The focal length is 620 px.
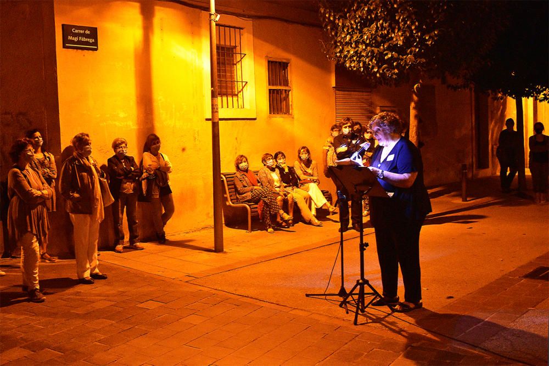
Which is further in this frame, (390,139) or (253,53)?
(253,53)

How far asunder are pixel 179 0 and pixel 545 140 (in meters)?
8.91

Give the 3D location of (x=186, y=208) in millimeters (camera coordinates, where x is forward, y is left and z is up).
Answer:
(11156, 1587, -465)

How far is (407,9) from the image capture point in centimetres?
1098

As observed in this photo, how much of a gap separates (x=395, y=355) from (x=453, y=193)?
12423 millimetres

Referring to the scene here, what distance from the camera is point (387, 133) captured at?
20.0ft

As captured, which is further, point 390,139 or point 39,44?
point 39,44

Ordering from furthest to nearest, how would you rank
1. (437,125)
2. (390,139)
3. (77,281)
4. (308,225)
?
(437,125) > (308,225) > (77,281) > (390,139)

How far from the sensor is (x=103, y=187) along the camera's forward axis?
26.4ft

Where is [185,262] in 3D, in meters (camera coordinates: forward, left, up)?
(8.82, 1.27, -1.13)

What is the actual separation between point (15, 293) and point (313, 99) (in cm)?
827

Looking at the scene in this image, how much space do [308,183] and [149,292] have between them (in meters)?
5.59

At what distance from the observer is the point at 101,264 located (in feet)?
28.7

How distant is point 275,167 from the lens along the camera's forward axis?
39.3 ft

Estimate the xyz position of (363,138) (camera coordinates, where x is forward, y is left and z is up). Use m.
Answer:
(12.02, -1.72, 0.86)

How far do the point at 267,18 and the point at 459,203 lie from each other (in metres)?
6.31

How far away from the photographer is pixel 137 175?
9.77 meters

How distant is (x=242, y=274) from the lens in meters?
8.04

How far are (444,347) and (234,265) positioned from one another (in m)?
3.94

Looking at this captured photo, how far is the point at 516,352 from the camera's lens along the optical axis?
195 inches

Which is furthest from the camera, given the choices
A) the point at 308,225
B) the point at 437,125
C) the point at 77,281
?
the point at 437,125

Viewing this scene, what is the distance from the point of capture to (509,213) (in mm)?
12898
